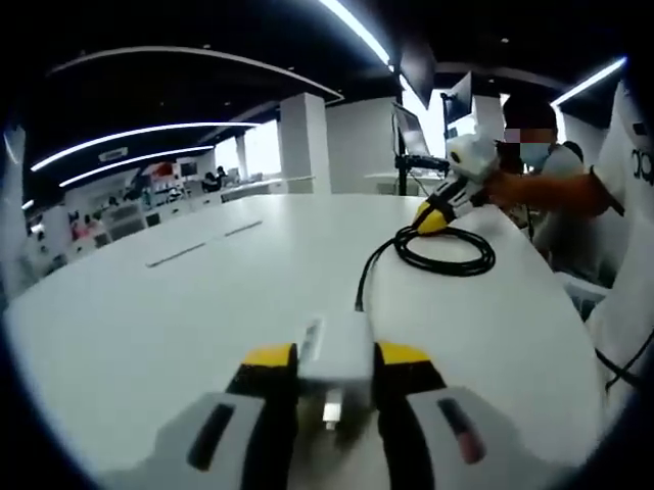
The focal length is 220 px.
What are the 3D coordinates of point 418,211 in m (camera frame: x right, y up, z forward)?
(0.144, 0.052, 0.333)

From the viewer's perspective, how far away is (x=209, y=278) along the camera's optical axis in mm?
241

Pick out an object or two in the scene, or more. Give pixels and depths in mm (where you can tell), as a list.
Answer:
- white charger adapter [340,342]: 92 mm
- white table [184,306]: 182 mm
- orange sleeve [542,184]
- black Type-C cable [450,250]

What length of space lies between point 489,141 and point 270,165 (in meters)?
5.604

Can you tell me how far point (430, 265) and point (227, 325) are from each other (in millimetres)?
212

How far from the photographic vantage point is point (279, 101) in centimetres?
405.4

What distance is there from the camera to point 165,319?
0.522 ft

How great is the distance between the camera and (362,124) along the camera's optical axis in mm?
4432

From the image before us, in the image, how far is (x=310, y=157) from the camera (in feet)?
13.503

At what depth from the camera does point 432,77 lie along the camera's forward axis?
2.768ft

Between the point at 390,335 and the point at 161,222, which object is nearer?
the point at 390,335

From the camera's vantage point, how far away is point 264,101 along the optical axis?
12.751ft

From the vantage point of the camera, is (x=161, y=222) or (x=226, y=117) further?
(x=226, y=117)

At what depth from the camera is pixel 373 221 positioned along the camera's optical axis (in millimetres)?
436

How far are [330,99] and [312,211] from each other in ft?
16.435

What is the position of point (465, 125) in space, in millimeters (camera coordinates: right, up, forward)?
(2660, 2353, 3170)

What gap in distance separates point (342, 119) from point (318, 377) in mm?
5490

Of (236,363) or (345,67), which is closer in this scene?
(236,363)
